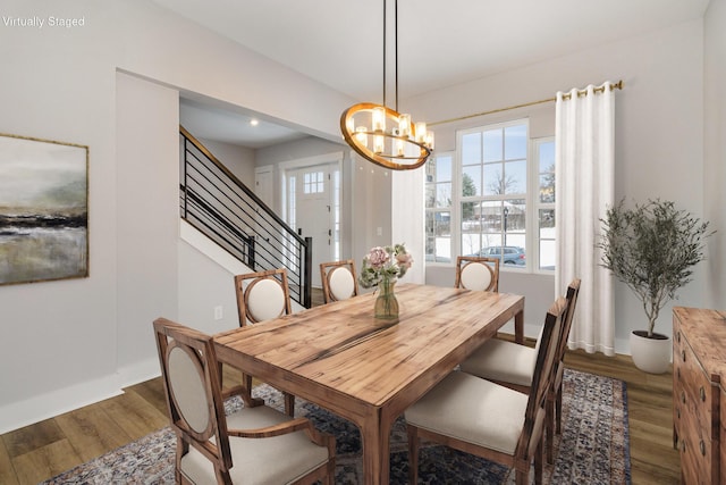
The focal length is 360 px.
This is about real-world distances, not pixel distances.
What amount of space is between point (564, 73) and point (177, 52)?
3.57 m

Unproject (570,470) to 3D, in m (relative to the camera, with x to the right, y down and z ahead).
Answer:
(1.00, 1.10, 1.74)

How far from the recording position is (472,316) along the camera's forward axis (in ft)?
6.53

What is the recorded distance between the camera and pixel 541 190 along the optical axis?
3795 mm

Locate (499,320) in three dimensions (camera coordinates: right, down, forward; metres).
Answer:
(0.77, 0.44, 2.01)

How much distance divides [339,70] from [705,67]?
323 cm

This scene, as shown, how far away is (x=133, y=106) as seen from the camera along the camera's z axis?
105 inches

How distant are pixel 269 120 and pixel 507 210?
2780 millimetres

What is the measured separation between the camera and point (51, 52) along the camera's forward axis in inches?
89.3

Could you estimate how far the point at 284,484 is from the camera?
112 cm

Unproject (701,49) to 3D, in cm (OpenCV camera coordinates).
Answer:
(281, -160, 298)

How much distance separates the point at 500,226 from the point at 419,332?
277 centimetres

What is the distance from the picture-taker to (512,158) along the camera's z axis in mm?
3980

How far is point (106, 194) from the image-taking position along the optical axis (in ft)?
8.31

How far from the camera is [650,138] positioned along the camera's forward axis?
321 cm

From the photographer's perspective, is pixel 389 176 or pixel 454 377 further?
pixel 389 176

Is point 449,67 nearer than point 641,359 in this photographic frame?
No

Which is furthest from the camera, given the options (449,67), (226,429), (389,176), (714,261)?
(389,176)

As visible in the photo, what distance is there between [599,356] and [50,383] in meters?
4.31

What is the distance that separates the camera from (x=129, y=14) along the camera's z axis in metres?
2.58

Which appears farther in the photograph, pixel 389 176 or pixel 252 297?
pixel 389 176

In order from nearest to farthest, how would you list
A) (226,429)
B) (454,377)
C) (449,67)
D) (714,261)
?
1. (226,429)
2. (454,377)
3. (714,261)
4. (449,67)

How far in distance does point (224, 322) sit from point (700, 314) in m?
3.44
